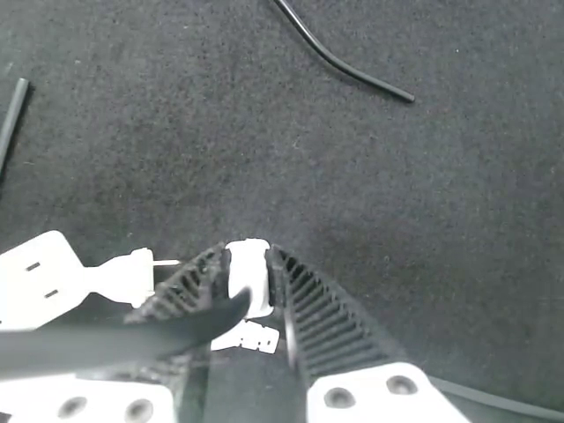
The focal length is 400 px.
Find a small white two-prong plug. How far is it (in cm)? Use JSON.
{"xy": [248, 281], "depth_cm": 12.7}
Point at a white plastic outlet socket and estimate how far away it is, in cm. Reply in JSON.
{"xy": [39, 279], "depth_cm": 16.8}
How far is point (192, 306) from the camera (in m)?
0.104
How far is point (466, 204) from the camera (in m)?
0.183
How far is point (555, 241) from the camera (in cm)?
18.1
